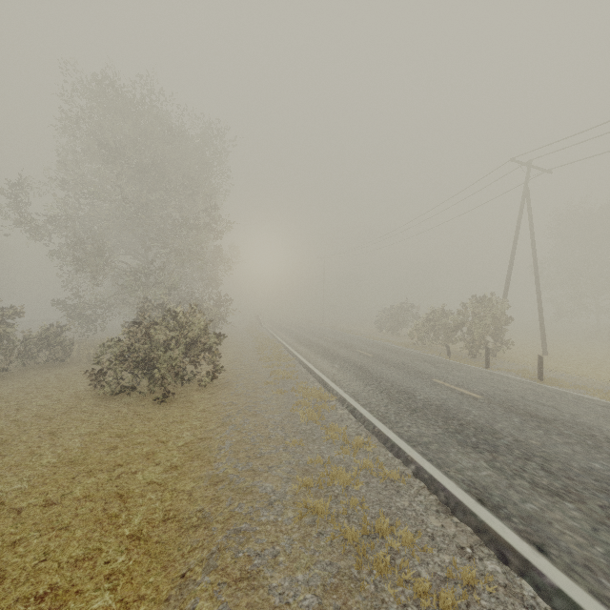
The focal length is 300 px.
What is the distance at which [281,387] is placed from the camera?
11039mm

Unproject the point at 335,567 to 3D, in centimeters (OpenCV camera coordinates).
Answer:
(35, 299, 347)

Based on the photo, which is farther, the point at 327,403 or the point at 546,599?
the point at 327,403

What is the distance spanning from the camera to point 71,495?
5.10m

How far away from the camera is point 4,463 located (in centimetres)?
611

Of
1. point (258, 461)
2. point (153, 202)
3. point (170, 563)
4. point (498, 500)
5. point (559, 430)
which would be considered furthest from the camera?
point (153, 202)

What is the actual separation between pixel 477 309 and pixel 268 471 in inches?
632

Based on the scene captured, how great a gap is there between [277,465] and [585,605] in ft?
13.8

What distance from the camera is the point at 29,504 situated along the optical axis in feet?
15.9

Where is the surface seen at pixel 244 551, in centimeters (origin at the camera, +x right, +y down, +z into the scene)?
(-74, 300, 371)

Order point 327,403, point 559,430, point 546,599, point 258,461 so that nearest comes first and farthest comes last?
point 546,599, point 258,461, point 559,430, point 327,403

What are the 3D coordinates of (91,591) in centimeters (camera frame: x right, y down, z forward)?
(-238, 318, 339)

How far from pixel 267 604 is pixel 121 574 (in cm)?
189

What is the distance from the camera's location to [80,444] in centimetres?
695

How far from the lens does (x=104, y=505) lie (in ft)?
15.9

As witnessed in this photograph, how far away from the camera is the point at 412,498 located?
469 cm

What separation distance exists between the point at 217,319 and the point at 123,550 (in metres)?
18.7

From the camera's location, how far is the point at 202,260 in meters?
20.2

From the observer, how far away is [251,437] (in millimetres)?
6863

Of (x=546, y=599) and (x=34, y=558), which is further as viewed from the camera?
(x=34, y=558)

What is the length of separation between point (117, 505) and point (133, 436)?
111 inches

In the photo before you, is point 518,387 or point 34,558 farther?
point 518,387

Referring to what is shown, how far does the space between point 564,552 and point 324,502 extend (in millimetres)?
2857
